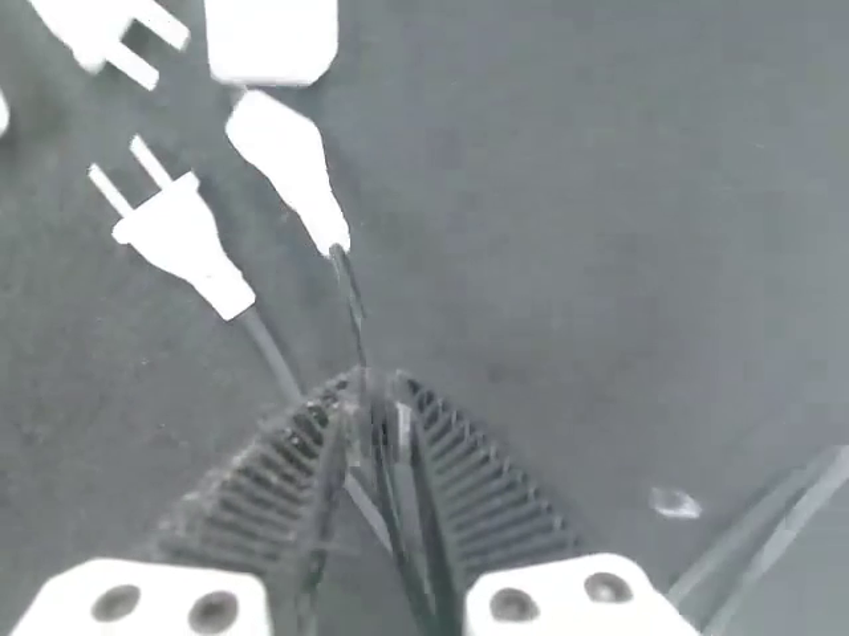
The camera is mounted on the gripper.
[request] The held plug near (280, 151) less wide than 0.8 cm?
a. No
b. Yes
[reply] a.
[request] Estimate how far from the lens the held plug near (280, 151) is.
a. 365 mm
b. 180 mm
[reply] b.
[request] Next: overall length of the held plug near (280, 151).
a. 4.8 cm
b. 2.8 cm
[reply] a.
